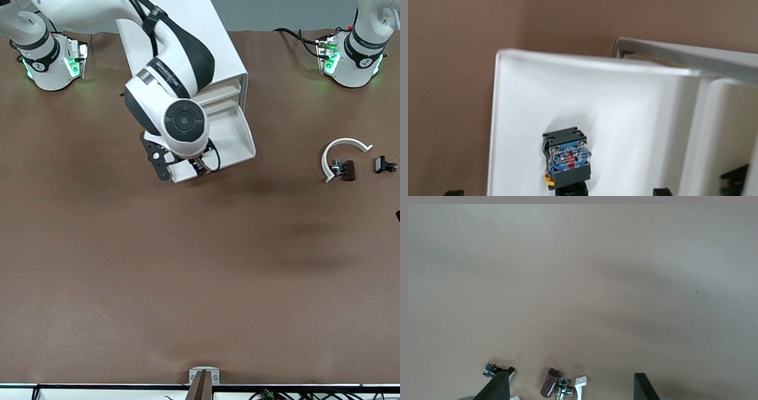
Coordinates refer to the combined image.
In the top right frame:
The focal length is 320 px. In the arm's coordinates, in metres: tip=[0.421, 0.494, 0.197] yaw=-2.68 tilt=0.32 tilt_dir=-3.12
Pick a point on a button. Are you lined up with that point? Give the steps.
Button: pixel (568, 171)
Going straight down, the gripper lands at: (526, 117)
Error right in the image ≈ 0.027 m
Error up in the image ≈ -0.039 m
Image right, in the arm's axes = (cos(yaw), sin(yaw)) = (cos(-2.68), sin(-2.68)) = (-0.895, -0.445)
Image up, in the arm's axes = (-sin(yaw), cos(yaw)) = (0.445, -0.895)
Move = error right × image right + error up × image up = 0.027 × (-0.895, -0.445) + (-0.039) × (0.445, -0.895) = (-0.042, 0.023) m
Target = tip + move = (0.421, 0.494) + (-0.042, 0.023) = (0.379, 0.517) m
Length of the move = √((-0.042)² + 0.023²) = 0.048 m
Lined up (within 0.02 m)? 0.048 ≥ 0.02, so no
